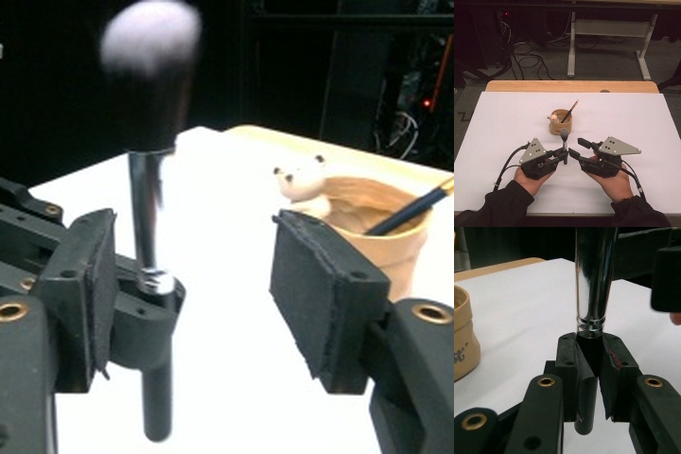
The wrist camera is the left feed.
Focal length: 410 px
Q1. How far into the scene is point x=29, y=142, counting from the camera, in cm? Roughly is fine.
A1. about 118 centimeters

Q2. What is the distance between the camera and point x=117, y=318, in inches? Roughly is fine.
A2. about 5 inches

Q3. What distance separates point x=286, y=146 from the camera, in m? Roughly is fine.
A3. about 0.59 meters

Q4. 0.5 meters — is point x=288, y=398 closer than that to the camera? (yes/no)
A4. yes

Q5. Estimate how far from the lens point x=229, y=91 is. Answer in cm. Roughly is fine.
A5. about 150 centimeters

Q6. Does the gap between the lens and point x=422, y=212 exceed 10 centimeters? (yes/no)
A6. yes

